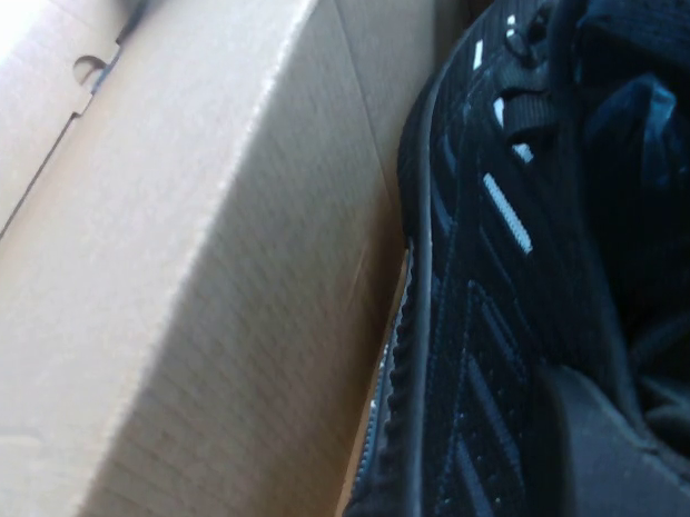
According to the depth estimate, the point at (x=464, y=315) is 13.4 centimeters from the camera.
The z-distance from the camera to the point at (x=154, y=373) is 13.3 centimeters.
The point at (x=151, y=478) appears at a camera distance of 13.4 centimeters.
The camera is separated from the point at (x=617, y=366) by 11.6 centimeters.
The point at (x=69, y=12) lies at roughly 33.4 centimeters from the camera.
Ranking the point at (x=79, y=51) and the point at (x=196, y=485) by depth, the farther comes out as the point at (x=79, y=51).
